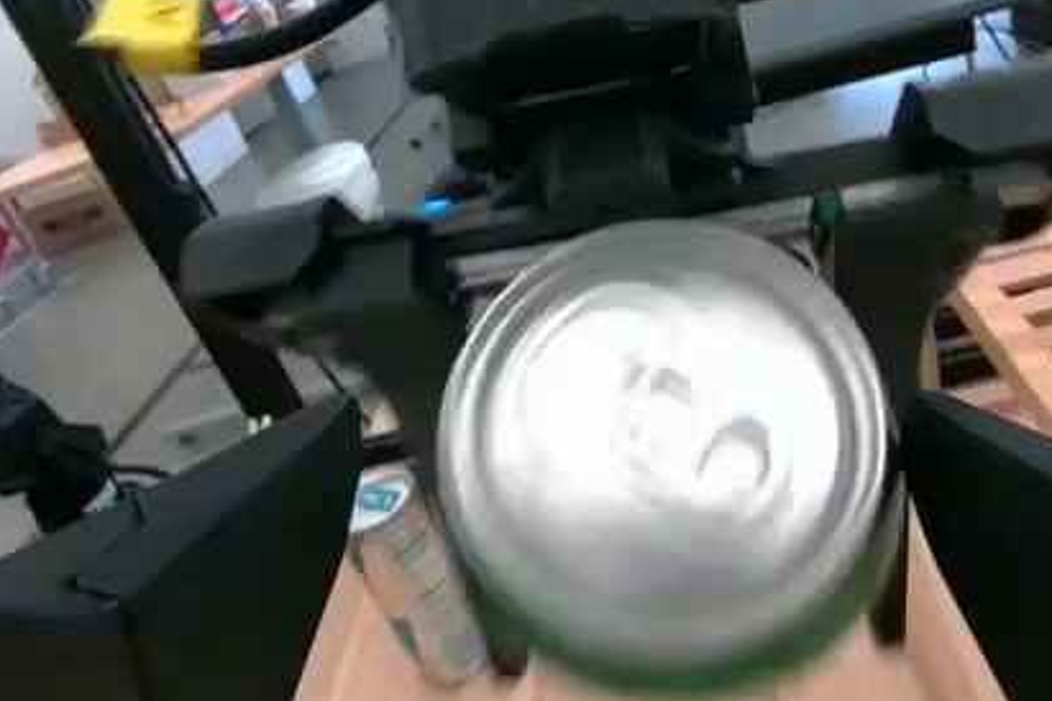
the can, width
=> Close to 54 millimetres.
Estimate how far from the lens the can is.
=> I'd estimate 97 millimetres.
